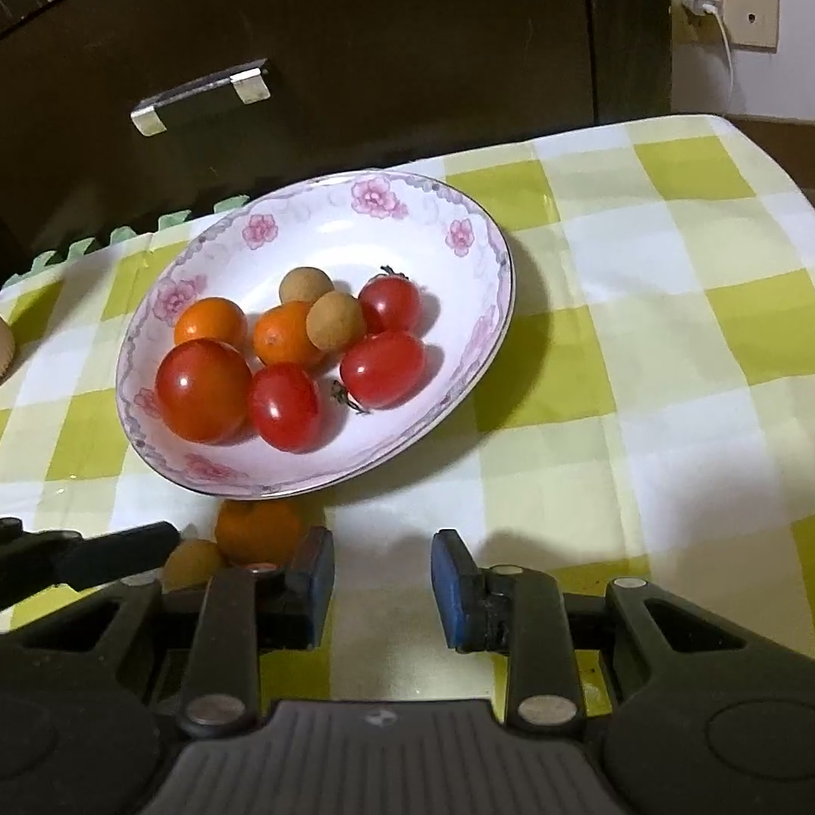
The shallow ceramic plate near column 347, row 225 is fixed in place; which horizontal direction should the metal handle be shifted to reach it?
Right
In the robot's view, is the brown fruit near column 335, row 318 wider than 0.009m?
Yes
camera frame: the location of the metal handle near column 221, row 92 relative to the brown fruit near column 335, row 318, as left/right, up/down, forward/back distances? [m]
Left 0.07m; up 0.14m; forward 0.06m
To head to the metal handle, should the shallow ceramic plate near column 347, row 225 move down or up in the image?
Up
